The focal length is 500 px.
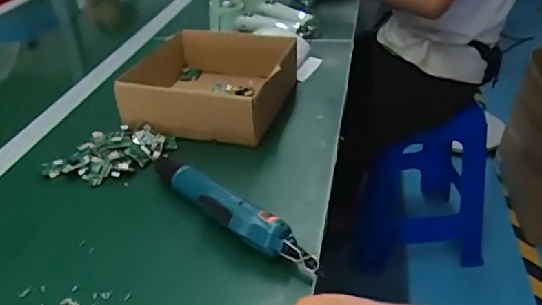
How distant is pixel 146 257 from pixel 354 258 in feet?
3.709

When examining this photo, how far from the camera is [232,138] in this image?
623 millimetres

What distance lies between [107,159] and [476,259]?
1.243 m

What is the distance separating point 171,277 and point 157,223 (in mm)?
78

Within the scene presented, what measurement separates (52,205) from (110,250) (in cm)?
11.3

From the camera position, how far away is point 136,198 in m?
0.549

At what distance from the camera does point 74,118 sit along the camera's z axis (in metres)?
0.643

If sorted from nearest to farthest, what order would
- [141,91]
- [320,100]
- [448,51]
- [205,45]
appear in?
[141,91], [320,100], [205,45], [448,51]

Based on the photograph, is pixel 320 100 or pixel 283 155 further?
pixel 320 100

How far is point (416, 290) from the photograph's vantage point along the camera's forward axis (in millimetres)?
1544

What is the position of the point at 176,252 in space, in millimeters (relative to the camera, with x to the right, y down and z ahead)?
(-89, 95, 471)

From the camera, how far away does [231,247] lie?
47.2cm

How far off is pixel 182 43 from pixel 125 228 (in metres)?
0.361

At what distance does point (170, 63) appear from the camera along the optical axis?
2.508ft

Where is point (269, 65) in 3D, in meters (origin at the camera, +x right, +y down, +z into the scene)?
(-0.002, -0.133, 0.765)

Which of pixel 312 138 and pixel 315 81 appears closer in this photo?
pixel 312 138

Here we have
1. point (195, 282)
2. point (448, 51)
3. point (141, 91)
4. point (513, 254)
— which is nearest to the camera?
point (195, 282)

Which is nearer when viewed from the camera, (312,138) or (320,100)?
(312,138)

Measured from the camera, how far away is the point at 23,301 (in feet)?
1.428

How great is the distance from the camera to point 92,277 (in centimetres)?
45.2

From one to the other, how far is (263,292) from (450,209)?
4.909 feet

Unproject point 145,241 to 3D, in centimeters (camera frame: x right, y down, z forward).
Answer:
(-12.3, 8.7, 48.8)

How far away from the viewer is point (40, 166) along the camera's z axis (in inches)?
23.93
